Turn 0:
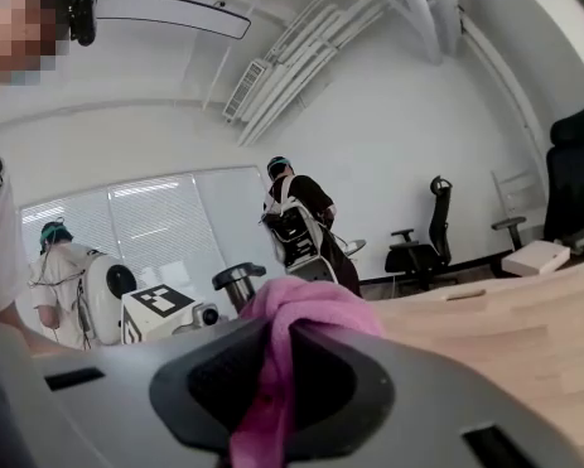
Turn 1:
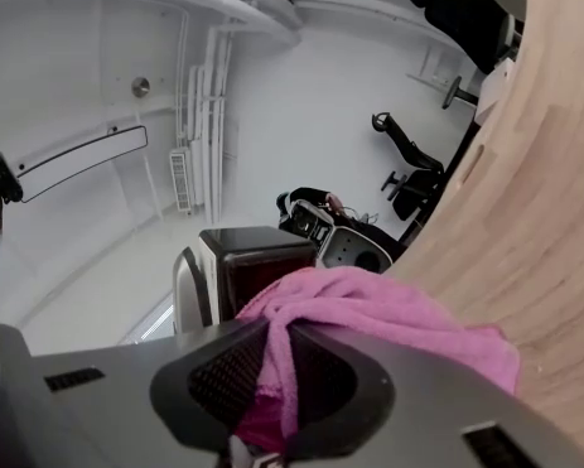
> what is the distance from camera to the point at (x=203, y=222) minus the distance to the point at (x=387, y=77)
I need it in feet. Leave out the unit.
5.5
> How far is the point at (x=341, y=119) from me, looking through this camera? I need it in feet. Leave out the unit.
6.0
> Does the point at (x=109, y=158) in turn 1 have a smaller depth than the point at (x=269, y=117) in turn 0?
Yes
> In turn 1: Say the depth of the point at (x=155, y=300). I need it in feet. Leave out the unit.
6.7
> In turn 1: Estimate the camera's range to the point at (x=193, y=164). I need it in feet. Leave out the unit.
7.3
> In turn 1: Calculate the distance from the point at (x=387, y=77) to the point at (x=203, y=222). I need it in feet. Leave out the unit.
10.7
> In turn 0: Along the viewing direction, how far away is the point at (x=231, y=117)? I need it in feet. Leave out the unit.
7.7
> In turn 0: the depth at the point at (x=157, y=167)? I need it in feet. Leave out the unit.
6.8
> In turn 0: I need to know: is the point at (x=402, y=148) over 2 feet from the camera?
Yes
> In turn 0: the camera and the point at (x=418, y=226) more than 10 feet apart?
No
